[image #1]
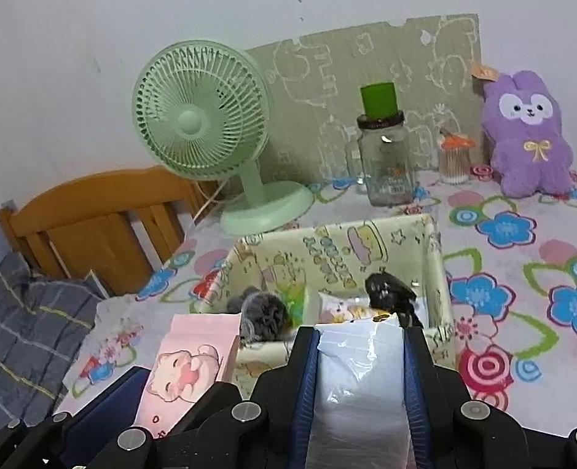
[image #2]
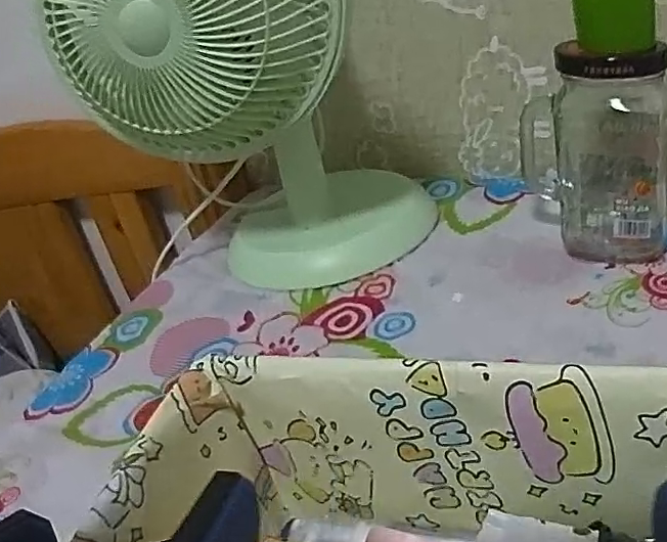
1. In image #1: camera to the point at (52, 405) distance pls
70.6 cm.
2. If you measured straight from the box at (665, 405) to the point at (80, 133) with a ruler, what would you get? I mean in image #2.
67.8 cm.
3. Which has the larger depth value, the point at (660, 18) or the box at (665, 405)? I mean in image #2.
The point at (660, 18).
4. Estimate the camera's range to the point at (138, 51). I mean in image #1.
69.4 cm.
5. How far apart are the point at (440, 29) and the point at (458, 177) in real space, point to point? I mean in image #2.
13.4 cm.
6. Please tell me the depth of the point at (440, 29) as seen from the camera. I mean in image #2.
49.3 cm.
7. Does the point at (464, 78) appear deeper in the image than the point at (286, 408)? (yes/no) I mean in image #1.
Yes.
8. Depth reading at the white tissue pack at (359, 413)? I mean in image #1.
9.7 cm.
